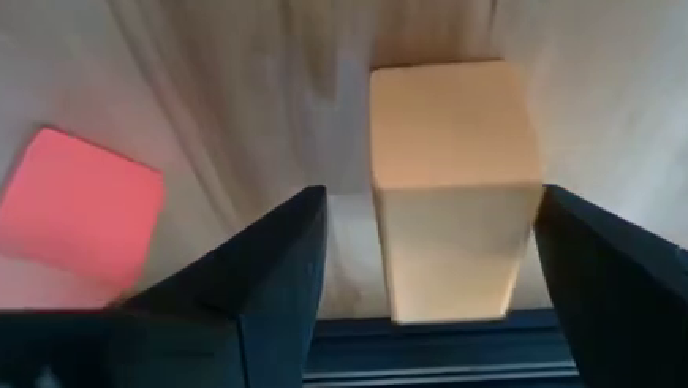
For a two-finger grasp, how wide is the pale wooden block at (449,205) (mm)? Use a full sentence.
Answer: The span of the pale wooden block at (449,205) from edge to edge is 29 mm.
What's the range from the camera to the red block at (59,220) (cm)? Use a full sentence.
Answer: The camera sees the red block at (59,220) at a depth of 10.4 cm.
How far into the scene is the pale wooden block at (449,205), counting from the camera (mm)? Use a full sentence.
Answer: The distance between the lens and the pale wooden block at (449,205) is 89 mm.
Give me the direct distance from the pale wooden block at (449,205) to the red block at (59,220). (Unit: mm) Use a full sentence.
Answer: The real-world distance between the pale wooden block at (449,205) and the red block at (59,220) is approximately 80 mm.
